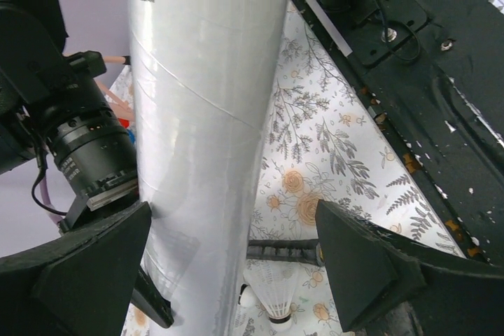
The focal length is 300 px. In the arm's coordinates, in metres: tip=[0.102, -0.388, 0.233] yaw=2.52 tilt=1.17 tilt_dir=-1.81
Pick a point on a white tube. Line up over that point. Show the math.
White tube: pixel (207, 41)
Going straight down, the gripper lands at: (232, 209)
Offset right in the picture ~ 0.027 m, ignoring height (the point only appears left of the landing spot because of the viewpoint)
Offset up in the picture ~ 0.059 m
Picture right, in the arm's axes = (cos(yaw), sin(yaw)) = (cos(2.52), sin(2.52)) = (-0.813, 0.582)
Picture up, in the arm's axes = (-sin(yaw), cos(yaw)) = (-0.582, -0.813)
Move = offset right * picture right + offset up * picture up = 0.027 * (-0.813, 0.582) + 0.059 * (-0.582, -0.813) = (-0.056, -0.032) m
New position = tip + move = (0.102, -0.388) + (-0.056, -0.032) = (0.046, -0.420) m
Length of the move = sqrt((-0.056)**2 + (-0.032)**2) = 0.064 m
Lined up before the move (within 0.02 m)? 0.064 >= 0.02, so no
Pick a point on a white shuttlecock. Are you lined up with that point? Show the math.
White shuttlecock: pixel (271, 276)
Going straight down, the gripper lands at: (232, 209)
Offset right in the picture ~ -0.130 m, ignoring height (the point only appears right of the landing spot because of the viewpoint)
Offset up in the picture ~ -0.078 m
Picture right, in the arm's axes = (cos(yaw), sin(yaw)) = (cos(2.52), sin(2.52)) = (-0.813, 0.582)
Picture up, in the arm's axes = (-sin(yaw), cos(yaw)) = (-0.582, -0.813)
Move = offset right * picture right + offset up * picture up = -0.130 * (-0.813, 0.582) + (-0.078) * (-0.582, -0.813) = (0.151, -0.012) m
New position = tip + move = (0.102, -0.388) + (0.151, -0.012) = (0.253, -0.400) m
Length of the move = sqrt(0.151**2 + (-0.012)**2) = 0.151 m
Lined up (within 0.02 m)? 0.151 >= 0.02, so no
